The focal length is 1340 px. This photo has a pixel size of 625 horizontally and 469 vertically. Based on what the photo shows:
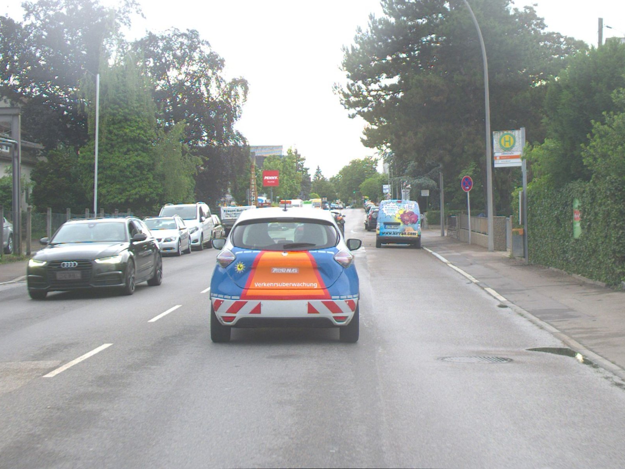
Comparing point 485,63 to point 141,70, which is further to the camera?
point 141,70

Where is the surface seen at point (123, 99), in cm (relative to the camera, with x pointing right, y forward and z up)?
(-888, 6288, 627)

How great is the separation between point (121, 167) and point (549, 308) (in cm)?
4384

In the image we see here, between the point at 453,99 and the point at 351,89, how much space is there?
15.6ft

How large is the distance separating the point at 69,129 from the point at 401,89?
99.7ft

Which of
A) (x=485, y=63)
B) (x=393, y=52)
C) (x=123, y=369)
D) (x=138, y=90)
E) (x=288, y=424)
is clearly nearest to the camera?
(x=288, y=424)

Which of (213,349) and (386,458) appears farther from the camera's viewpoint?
(213,349)

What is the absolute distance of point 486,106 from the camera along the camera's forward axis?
5406 centimetres

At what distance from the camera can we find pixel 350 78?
57.2 meters

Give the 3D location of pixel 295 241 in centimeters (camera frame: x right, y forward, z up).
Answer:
(-18, 1442, -7)

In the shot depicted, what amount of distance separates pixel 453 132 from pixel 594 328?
37.4 meters

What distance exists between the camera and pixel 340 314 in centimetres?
1438

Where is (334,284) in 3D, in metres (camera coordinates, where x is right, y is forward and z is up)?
(0.23, 14.37, -0.53)

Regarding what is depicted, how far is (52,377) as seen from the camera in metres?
12.0

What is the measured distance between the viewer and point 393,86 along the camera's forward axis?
56919 millimetres

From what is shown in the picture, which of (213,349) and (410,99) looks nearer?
(213,349)

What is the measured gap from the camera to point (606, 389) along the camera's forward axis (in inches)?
455

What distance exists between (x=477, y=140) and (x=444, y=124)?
1.57 meters

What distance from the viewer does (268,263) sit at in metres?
14.4

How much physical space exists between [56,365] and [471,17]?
40658 millimetres

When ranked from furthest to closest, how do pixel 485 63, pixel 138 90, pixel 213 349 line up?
1. pixel 138 90
2. pixel 485 63
3. pixel 213 349

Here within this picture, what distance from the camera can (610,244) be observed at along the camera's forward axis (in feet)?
80.4

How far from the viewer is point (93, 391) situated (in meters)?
11.2
